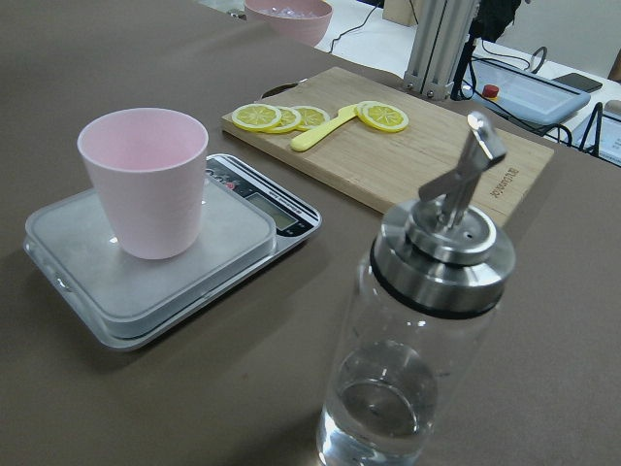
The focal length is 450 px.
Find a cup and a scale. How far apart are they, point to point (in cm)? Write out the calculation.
Cup: at (143, 154), depth ≈ 31.7 cm
Scale: at (128, 298), depth ≈ 29.1 cm
Difference in the image plane ≈ 9.8 cm
Depth difference = 31.7 - 29.1 = 2.6 cm
Total distance = √(difference in the image plane² + depth difference²) = √(9.8² + 2.6²) = 10.1 cm
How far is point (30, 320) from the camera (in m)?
0.31
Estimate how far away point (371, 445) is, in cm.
21.8
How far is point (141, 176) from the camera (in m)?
0.25
